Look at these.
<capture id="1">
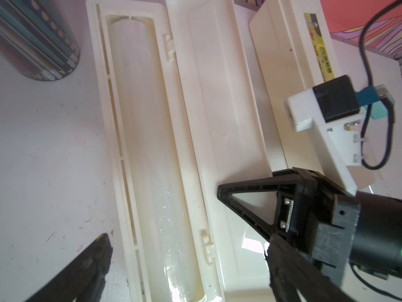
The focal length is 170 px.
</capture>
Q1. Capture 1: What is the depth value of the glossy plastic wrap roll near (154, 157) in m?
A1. 0.192m.

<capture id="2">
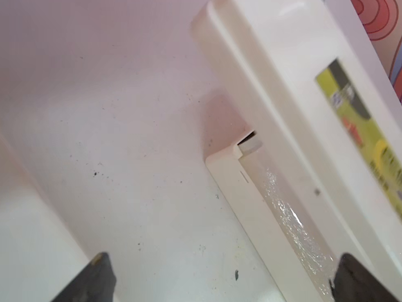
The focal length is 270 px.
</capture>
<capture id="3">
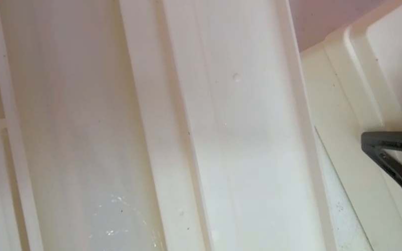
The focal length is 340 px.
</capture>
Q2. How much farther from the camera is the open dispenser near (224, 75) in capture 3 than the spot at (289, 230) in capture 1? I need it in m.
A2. 0.035m.

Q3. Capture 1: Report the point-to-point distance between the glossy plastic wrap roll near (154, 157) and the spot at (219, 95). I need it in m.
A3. 0.097m.

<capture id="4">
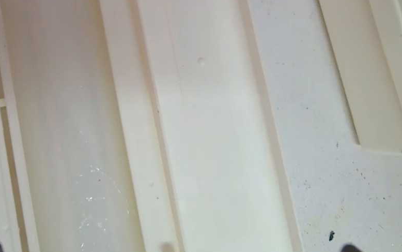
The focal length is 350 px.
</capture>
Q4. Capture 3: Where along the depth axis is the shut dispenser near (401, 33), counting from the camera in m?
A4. 0.234m.

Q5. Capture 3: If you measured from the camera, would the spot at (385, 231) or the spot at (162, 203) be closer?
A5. The spot at (162, 203).

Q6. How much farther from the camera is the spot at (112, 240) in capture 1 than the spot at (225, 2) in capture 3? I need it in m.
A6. 0.037m.

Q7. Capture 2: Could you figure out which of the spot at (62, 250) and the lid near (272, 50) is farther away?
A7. The spot at (62, 250).

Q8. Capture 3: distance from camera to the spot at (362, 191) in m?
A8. 0.283m.

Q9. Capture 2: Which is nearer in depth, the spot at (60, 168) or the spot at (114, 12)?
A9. The spot at (60, 168).

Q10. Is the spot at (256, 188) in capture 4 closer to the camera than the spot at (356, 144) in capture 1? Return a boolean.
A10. False

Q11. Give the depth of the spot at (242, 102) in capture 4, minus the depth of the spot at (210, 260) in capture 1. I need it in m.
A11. 0.056m.

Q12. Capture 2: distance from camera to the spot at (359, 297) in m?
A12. 0.078m.

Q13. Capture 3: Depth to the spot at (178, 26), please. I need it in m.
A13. 0.169m.

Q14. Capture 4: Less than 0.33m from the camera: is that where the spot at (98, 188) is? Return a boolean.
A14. True

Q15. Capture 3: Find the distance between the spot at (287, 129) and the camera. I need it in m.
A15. 0.186m.

